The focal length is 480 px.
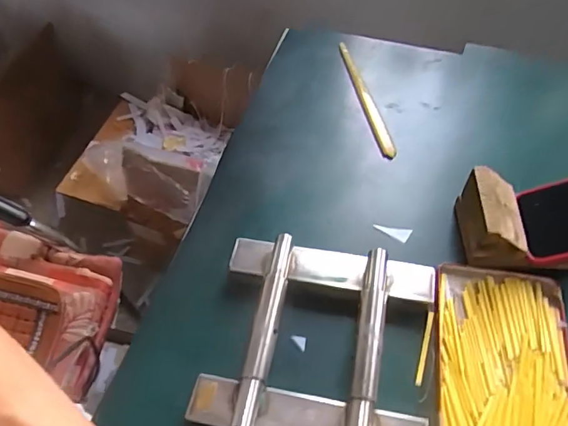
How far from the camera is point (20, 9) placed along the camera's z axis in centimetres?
137.1

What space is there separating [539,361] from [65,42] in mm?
1437

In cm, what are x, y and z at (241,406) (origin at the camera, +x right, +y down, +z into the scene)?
(-3.4, 15.4, 38.2)

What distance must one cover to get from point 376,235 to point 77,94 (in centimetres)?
126.8

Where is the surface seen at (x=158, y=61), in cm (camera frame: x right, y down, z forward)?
(-34.4, -41.6, 130.8)

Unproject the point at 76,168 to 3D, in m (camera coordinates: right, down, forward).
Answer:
(-0.484, -0.104, 1.110)

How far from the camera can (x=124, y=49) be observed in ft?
4.350

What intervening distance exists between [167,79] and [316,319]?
40.60 inches

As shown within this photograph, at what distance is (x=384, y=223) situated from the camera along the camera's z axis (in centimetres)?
52.4

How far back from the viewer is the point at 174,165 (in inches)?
38.43

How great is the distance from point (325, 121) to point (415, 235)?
0.188 metres

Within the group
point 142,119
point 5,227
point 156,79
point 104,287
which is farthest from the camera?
point 156,79

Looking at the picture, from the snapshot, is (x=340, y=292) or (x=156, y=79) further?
(x=156, y=79)

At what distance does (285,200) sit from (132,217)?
25.12 inches

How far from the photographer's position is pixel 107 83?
4.663 ft

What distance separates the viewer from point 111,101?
1459 millimetres

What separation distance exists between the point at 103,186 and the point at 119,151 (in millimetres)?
105

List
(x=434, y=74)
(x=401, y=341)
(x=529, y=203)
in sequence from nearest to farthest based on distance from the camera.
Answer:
1. (x=401, y=341)
2. (x=529, y=203)
3. (x=434, y=74)

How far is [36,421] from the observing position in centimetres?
26.0

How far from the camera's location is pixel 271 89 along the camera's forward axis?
621mm

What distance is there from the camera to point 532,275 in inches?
18.74

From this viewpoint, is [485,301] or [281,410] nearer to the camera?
[281,410]

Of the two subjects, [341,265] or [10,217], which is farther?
[10,217]
